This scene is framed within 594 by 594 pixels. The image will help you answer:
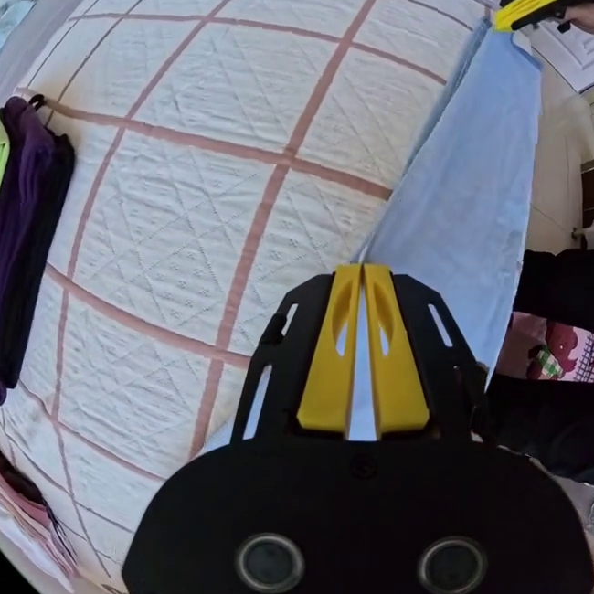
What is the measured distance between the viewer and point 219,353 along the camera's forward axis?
0.223 m

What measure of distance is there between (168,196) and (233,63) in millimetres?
163

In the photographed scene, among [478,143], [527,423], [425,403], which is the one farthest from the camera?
[527,423]

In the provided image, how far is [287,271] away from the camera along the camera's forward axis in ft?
0.716

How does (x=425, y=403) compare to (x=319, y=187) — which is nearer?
(x=425, y=403)

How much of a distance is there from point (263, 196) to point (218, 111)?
0.106 meters

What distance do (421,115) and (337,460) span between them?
30.0 cm

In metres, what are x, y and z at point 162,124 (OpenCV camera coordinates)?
(-0.149, -0.167, 0.212)

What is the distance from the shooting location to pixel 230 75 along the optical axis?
20.7 centimetres

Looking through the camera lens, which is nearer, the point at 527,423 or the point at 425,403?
the point at 425,403

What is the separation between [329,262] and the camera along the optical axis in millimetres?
216

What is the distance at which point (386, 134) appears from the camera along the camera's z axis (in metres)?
0.209

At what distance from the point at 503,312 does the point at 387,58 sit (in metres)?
0.324

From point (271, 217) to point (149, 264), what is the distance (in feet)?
0.395

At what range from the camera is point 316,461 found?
0.052m

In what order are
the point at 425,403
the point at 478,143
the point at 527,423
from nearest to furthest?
the point at 425,403 < the point at 478,143 < the point at 527,423

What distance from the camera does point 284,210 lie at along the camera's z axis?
215 mm

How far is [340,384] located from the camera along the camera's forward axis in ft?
0.240

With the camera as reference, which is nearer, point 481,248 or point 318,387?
point 318,387

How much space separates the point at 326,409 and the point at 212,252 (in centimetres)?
18.4

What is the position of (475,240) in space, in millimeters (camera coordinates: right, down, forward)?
(176, -54, 209)

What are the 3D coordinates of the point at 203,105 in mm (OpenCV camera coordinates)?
(-106, -186, 210)

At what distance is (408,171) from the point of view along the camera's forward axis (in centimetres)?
20.5
